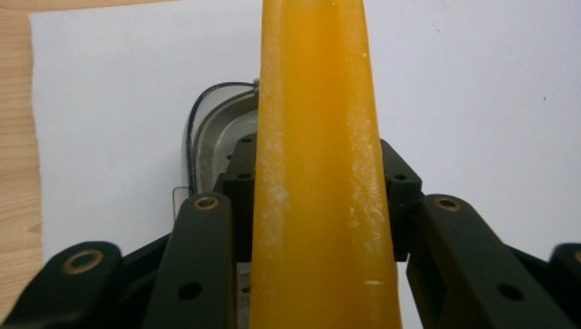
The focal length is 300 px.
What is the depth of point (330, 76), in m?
0.082
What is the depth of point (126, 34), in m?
0.193
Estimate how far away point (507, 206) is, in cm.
20.3
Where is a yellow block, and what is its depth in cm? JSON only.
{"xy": [325, 280], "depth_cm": 6.6}
